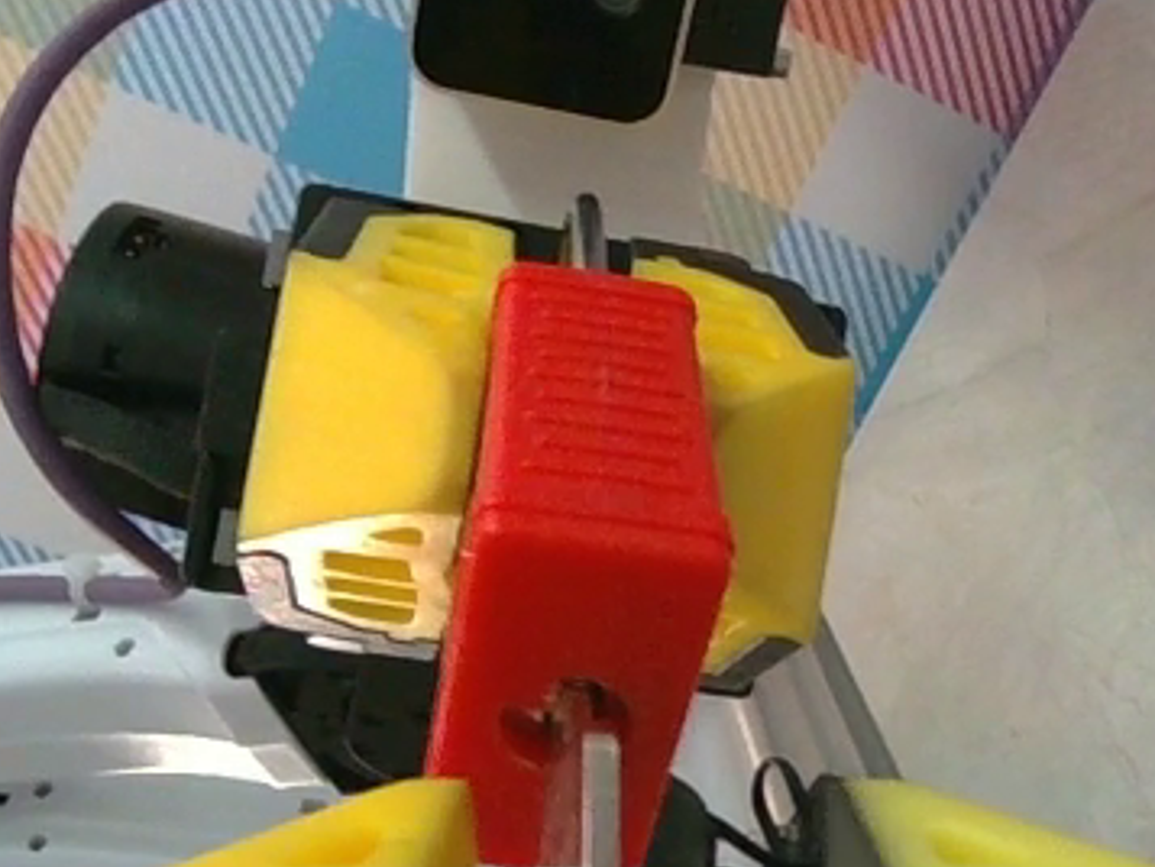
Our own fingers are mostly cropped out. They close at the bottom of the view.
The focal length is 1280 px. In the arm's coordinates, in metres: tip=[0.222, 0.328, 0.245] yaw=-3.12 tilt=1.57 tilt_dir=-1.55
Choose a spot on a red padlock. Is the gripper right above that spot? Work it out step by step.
Red padlock: at (587, 522)
Where the gripper would land: (652, 842)
Gap right in the picture ≈ 0.014 m (measured parallel to the ground, though from here the point appears left of the landing spot)
Gap up in the picture ≈ 0.014 m
Picture right, in the arm's axes = (cos(yaw), sin(yaw)) = (cos(-3.12), sin(-3.12)) = (-1.000, -0.022)
Picture up, in the arm's axes = (-sin(yaw), cos(yaw)) = (0.022, -1.000)
Move = gap right · picture right + gap up · picture up = 0.014 · (-1.000, -0.022) + 0.014 · (0.022, -1.000) = (-0.014, -0.014) m
Goal = tip + move = (0.222, 0.328) + (-0.014, -0.014) = (0.208, 0.314) m
Distance to move = √((-0.014)² + (-0.014)²) = 0.01980 m
Lined up (within 0.02 m)? 0.01980 < 0.02, so yes
